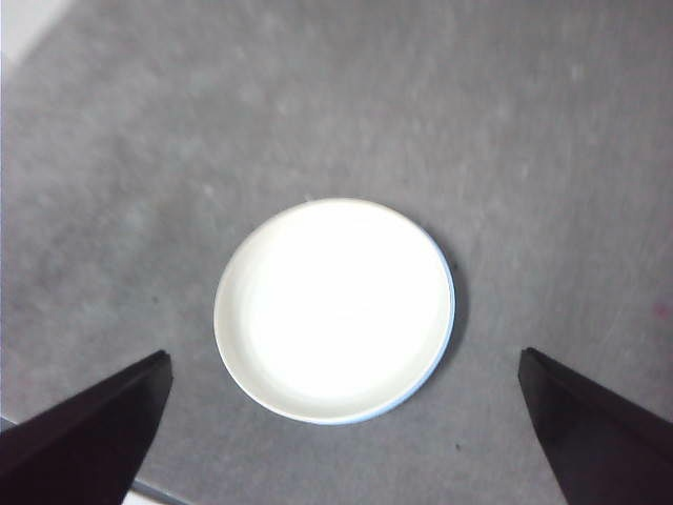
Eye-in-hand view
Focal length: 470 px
[request] narrower than 9.1 cm, the white plate at (334, 302)?
(1) Yes
(2) No
[reply] 2
[request] What's the depth of the white plate at (334, 302) in this frame?
(1) 43.0 cm
(2) 76.5 cm
[reply] 1
